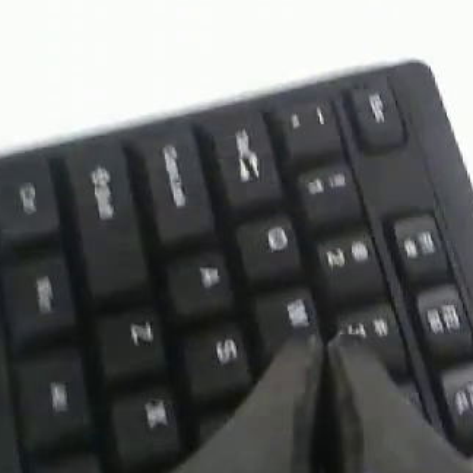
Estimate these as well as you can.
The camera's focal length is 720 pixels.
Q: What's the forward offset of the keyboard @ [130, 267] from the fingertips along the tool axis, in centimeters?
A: 6.3
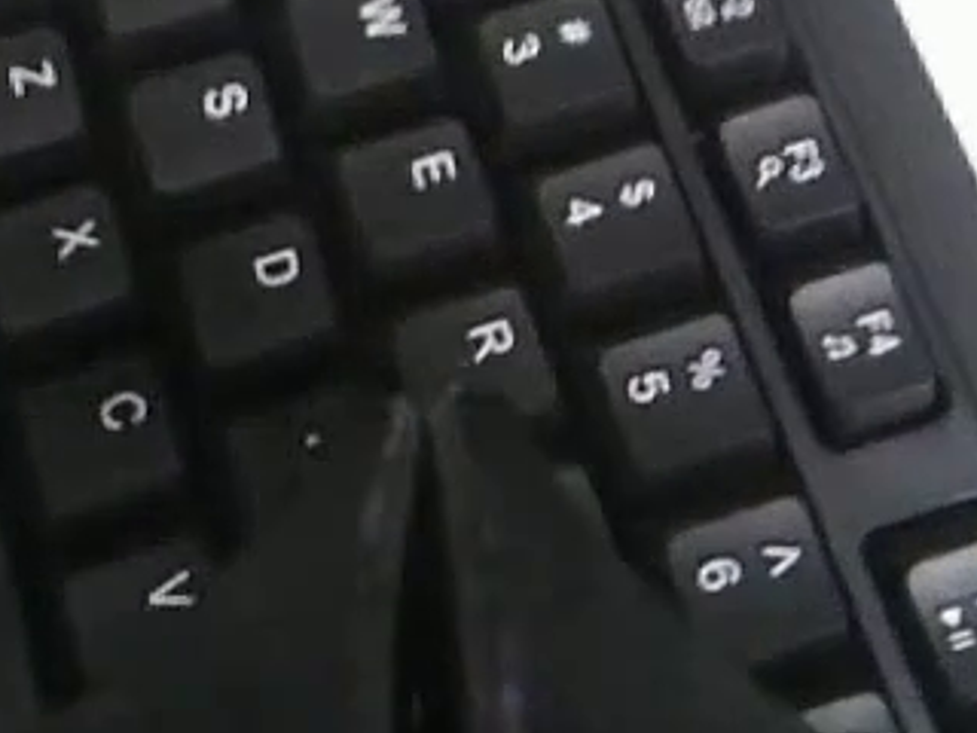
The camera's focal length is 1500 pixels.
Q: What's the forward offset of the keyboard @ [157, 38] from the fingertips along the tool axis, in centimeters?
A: 5.5
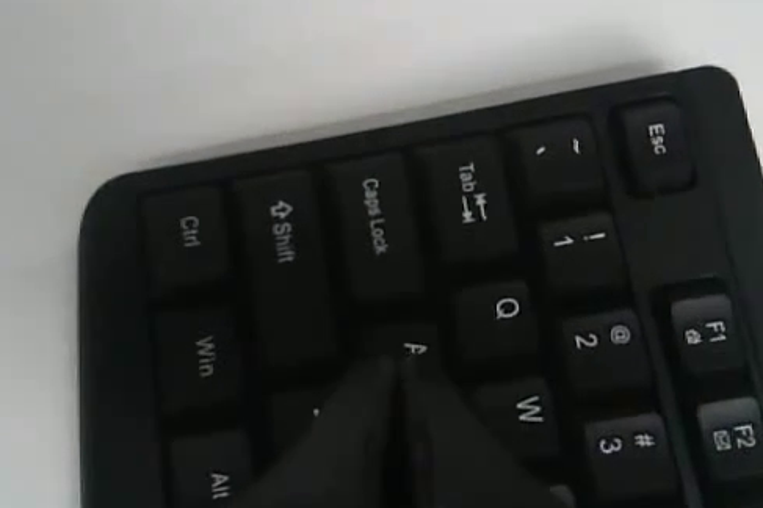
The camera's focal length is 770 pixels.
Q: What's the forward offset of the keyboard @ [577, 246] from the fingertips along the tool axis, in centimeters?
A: 3.5
